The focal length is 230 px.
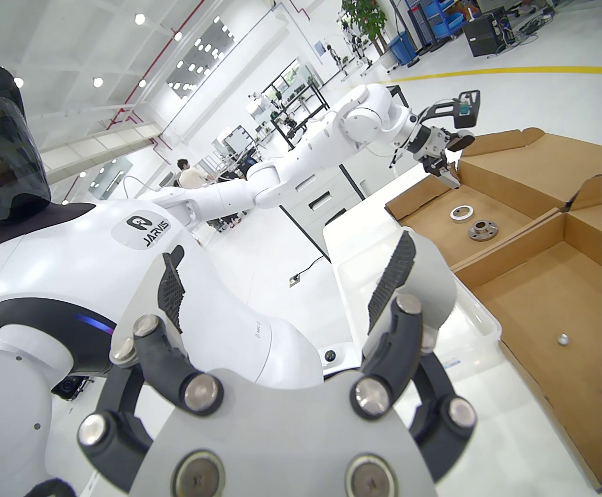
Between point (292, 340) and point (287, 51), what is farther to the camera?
point (287, 51)

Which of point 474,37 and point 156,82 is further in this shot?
point 156,82

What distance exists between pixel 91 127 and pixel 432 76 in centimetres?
682.6

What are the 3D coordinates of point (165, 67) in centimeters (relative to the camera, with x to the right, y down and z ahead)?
(-279.2, -399.3, 492.0)

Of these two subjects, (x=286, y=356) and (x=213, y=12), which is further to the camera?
(x=213, y=12)

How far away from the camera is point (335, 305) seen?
5.610 feet

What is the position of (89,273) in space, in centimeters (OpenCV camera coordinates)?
(-25.1, 3.9, 27.8)

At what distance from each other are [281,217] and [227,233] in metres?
1.75

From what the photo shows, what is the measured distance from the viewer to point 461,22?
2902 millimetres

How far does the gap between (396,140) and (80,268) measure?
57.7cm

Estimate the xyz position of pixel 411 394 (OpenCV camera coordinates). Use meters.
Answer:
(0.210, 0.258, 0.368)

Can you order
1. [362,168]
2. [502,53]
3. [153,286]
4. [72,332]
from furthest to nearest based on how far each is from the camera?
[502,53], [362,168], [72,332], [153,286]

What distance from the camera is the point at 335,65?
4758mm

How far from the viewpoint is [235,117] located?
545.4cm

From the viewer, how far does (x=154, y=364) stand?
0.06 m

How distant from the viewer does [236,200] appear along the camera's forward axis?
1.952 feet

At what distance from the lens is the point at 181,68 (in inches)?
200.96

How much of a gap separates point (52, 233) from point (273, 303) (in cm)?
212.8

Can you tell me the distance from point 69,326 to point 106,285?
59 millimetres

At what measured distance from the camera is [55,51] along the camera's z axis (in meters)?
3.00

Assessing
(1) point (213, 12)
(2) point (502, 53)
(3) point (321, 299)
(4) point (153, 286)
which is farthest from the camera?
(1) point (213, 12)

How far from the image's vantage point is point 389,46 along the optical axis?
3.23 m

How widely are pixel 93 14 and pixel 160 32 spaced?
136.8 cm
